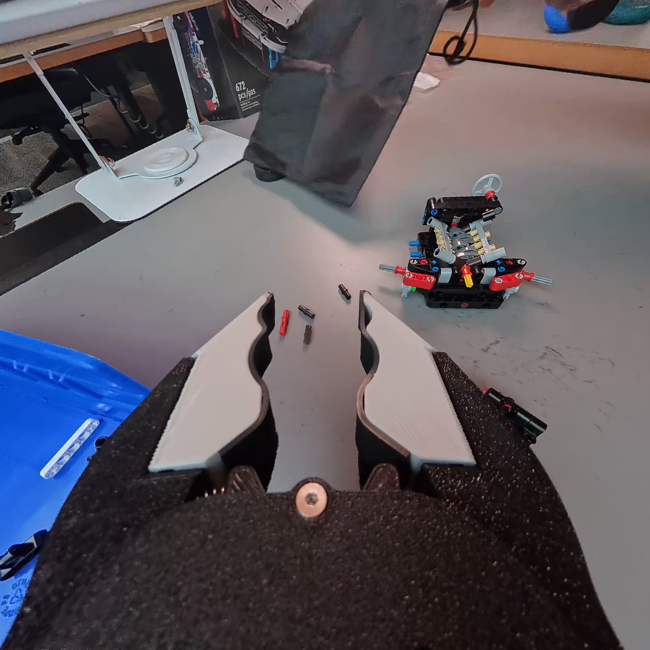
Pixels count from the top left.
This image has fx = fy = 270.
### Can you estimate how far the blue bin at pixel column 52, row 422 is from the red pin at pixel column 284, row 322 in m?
0.181

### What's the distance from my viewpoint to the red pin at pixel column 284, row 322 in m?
0.225

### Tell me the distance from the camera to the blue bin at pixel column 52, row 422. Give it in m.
0.198

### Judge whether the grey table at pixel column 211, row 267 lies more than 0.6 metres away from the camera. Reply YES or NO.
NO.

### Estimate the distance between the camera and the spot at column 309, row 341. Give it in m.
0.218

